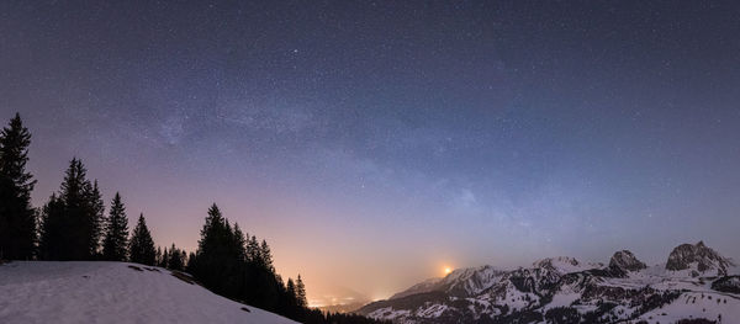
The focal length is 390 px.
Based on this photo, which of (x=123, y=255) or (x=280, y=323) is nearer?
(x=280, y=323)

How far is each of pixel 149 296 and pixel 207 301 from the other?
20.7 feet

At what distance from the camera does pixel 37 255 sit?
2402 inches

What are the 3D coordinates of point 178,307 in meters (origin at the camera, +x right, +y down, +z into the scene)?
(-14.38, 10.91, 29.14)

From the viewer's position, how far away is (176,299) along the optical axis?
31.3m

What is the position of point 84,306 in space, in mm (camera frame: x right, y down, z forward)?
(-17020, 8602, 23172)

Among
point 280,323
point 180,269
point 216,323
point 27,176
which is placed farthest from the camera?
point 180,269

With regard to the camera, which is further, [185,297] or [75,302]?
[185,297]

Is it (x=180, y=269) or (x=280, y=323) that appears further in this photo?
(x=180, y=269)

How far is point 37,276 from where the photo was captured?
2980 cm

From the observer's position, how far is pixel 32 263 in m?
37.9

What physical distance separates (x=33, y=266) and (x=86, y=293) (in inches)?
599

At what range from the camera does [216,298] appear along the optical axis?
3838 centimetres

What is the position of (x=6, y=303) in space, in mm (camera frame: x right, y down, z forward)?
(-19374, 7566, 20734)

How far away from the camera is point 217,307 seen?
34156 millimetres

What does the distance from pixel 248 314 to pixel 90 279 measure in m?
13.0

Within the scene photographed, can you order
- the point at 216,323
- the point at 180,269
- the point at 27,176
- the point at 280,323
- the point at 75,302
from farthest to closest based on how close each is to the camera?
the point at 180,269, the point at 27,176, the point at 280,323, the point at 216,323, the point at 75,302

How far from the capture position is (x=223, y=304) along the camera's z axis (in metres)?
36.3

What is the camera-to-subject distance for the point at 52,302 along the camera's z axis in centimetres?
2244

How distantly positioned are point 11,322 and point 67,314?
2.64 m

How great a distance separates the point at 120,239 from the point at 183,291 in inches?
1970

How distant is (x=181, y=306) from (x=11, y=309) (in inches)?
440

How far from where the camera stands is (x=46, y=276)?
30.1 m
